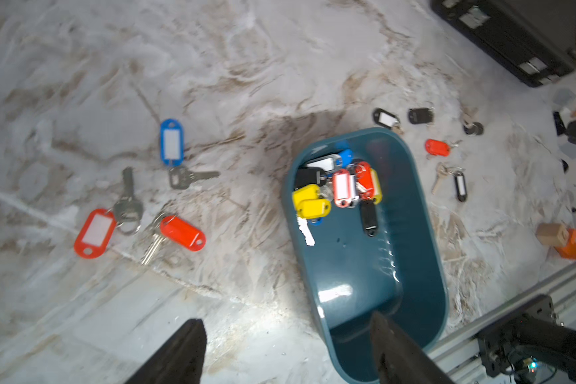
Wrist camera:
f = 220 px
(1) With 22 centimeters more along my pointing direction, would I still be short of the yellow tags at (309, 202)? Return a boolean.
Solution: false
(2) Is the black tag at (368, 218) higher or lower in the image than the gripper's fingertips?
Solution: higher
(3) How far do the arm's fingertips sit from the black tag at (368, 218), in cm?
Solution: 23.8 centimeters
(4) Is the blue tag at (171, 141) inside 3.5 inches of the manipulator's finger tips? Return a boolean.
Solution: false
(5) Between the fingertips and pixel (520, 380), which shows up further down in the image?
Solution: pixel (520, 380)
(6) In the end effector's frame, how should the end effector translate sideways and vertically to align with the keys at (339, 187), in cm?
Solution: 6.4 centimeters right, 2.7 centimeters down
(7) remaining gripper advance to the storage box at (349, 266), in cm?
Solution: 16.7 centimeters
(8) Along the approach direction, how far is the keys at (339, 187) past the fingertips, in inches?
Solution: 7.9 inches
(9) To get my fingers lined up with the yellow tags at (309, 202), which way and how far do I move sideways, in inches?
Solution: 1.0 inches right
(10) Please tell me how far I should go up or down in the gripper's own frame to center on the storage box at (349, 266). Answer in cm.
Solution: 12.0 centimeters down
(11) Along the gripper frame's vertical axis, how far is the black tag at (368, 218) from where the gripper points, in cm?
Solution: 7.0 centimeters down
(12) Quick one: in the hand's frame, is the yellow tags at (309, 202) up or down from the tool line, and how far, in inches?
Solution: 1.4 inches down
